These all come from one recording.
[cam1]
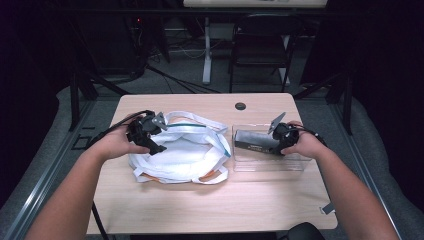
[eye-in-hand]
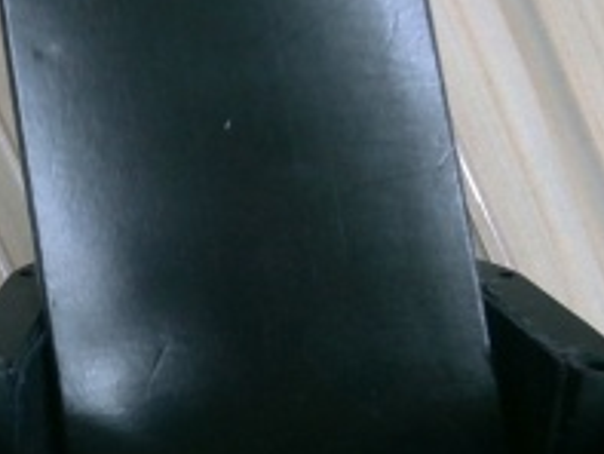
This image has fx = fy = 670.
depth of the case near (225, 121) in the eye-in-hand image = 77 mm
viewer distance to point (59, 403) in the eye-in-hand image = 70 mm
